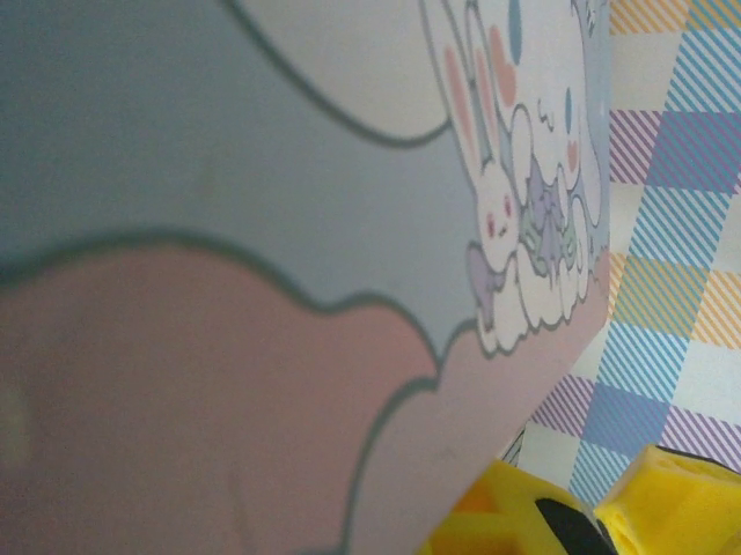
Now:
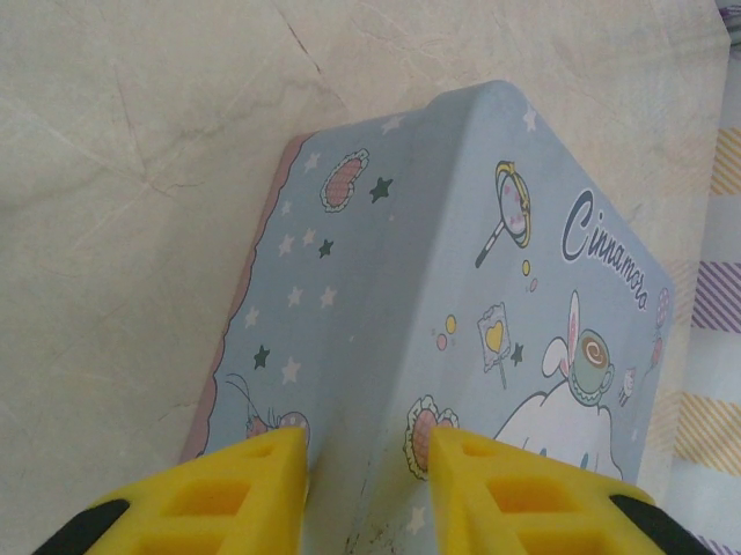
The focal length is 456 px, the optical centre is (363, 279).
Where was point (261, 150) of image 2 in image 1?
out of view
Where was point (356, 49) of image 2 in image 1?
out of view
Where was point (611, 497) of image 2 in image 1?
on the gripper
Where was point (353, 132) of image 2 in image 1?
out of view
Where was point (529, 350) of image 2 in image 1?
moved
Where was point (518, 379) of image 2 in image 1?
moved
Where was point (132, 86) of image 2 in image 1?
out of view
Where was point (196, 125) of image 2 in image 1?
out of view
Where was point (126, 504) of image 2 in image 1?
on the gripper
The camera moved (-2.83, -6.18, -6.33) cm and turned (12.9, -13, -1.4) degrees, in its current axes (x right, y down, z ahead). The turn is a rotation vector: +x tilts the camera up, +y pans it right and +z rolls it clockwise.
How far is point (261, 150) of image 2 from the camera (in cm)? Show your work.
In image 1: out of view, so can't triangulate
Depth: about 14.3 cm
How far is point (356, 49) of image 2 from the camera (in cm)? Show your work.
In image 1: out of view, so can't triangulate
Depth: about 16.4 cm
